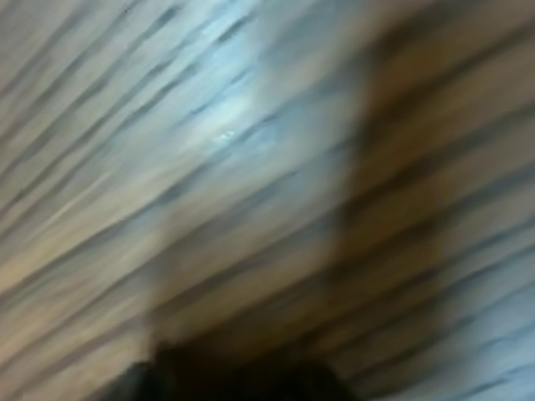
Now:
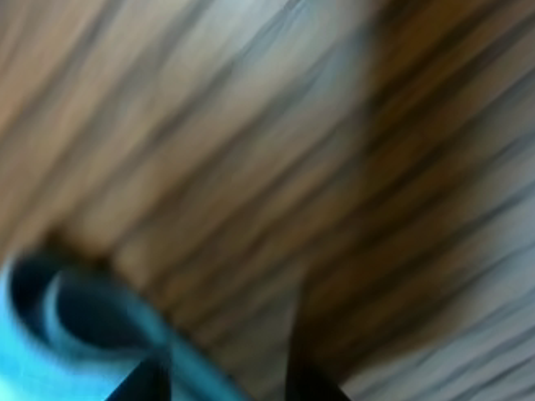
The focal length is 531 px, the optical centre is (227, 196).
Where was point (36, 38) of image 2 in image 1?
[116, 191]
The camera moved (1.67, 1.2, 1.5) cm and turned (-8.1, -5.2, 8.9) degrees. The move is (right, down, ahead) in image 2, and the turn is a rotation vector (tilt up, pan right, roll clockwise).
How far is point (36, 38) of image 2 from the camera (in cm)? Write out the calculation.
In image 1: (116, 191)
Lens distortion: small
With the camera's turn undone = (116, 191) rotated by (8.1, 5.2, -8.9) degrees = (159, 130)
Disparity in x = 159 − 36 = 123 px
Pixels from centre = 159 − 227 = -68 px
Depth = (focal length × move right − pixels from centre × move ahead) ÷ disparity = (531 × 1.67 − (-68) × 1.5) ÷ 123 = (886.77 − (-102)) ÷ 123 = 988.77 ÷ 123 = 8.0 cm
